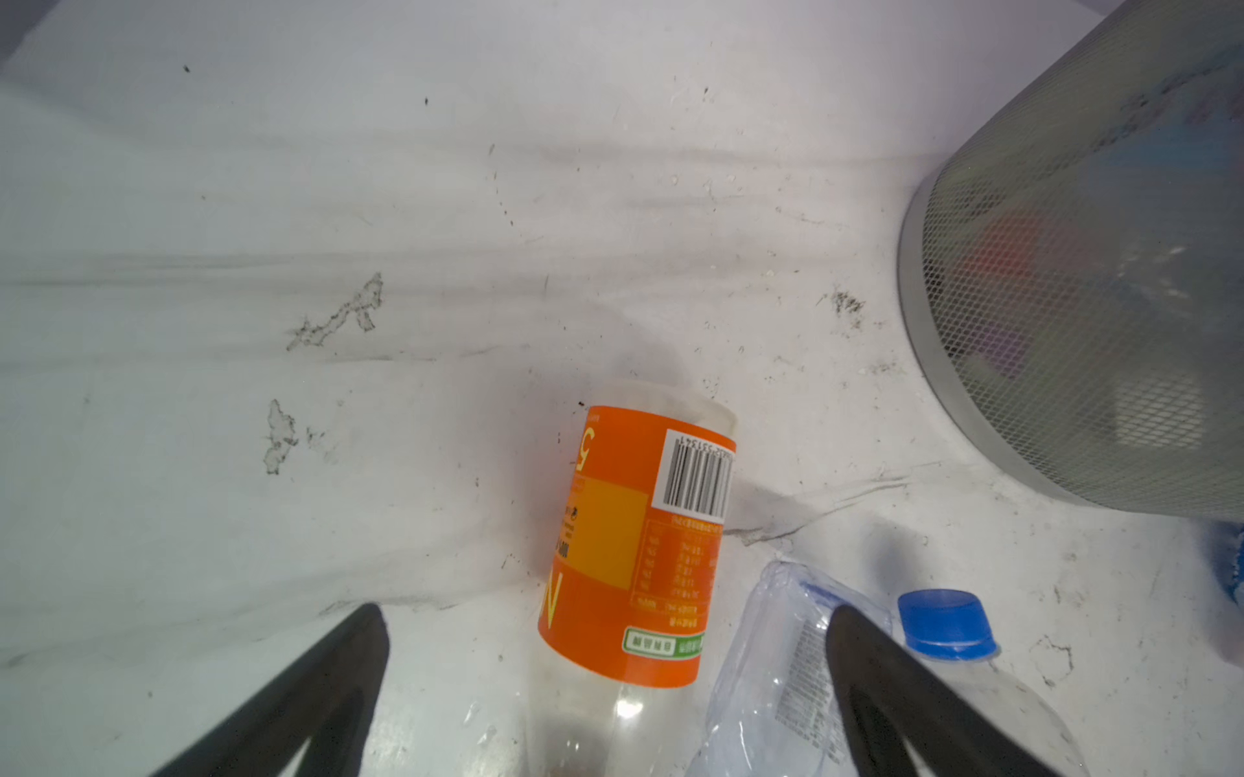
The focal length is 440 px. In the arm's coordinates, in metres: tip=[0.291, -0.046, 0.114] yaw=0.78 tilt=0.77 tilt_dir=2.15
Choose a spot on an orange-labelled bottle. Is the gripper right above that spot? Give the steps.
Orange-labelled bottle: at (632, 539)
Spot straight below the gripper: (586, 595)
Error right in the picture ≈ 0.014 m
Error up in the picture ≈ 0.016 m
Picture right, in the arm's axes = (cos(yaw), sin(yaw)) = (cos(0.78), sin(0.78)) = (0.711, 0.703)
Picture up, in the arm's axes = (-sin(yaw), cos(yaw)) = (-0.703, 0.711)
Move = error right · picture right + error up · picture up = 0.014 · (0.711, 0.703) + 0.016 · (-0.703, 0.711) = (-0.001, 0.021) m
New position = tip + move = (0.291, -0.046) + (-0.001, 0.021) = (0.290, -0.025) m
Distance to move = √((-0.001)² + 0.021²) = 0.021 m
Lined up (within 0.02 m)? 0.021 ≥ 0.02, so no
